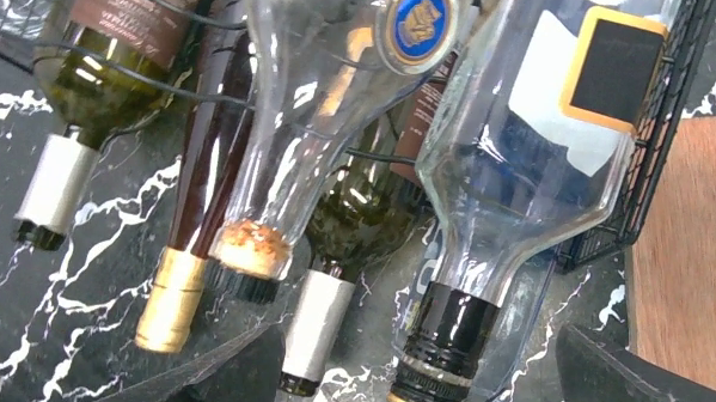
Prompt: After a pan to centre the wine bottle at x=120, y=29 that goes twice as far as needed, on which side of centre does the wine bottle at x=120, y=29 end up, left or right?
[a] right
[b] left
Response: [a]

Prompt: After a pan to centre the wine bottle at x=120, y=29 that stops halfway, on which side of centre does the wine bottle at x=120, y=29 remain, right or left?
[a] right
[b] left
Response: [b]

